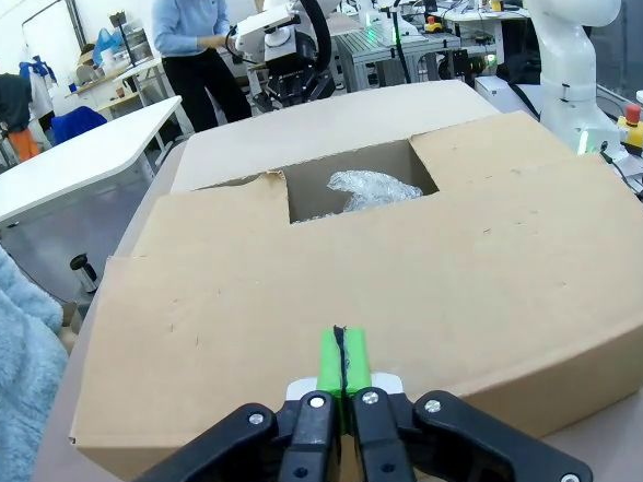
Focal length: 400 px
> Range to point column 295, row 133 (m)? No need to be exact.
About 0.39 m from the camera.
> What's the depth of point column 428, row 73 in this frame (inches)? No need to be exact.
That's 87 in.
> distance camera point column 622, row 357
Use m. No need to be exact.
Maybe 0.15 m.
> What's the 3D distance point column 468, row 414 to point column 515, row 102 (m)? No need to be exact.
Around 1.98 m.
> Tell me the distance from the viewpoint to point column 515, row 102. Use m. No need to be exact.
1.70 m from the camera.
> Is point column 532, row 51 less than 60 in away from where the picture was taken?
No
